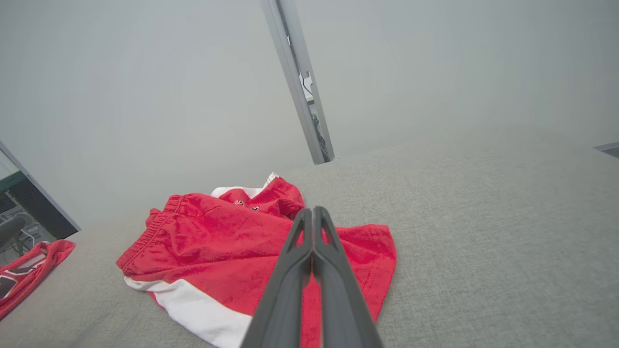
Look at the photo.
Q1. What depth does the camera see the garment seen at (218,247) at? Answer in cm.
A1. around 24.6 cm

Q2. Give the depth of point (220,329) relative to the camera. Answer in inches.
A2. around 7.2 in

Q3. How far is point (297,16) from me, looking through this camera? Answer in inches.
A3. around 21.9 in

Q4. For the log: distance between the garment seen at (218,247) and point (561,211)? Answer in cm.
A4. around 30.8 cm

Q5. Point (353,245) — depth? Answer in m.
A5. around 0.210 m

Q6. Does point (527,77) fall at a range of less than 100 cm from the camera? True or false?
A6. true

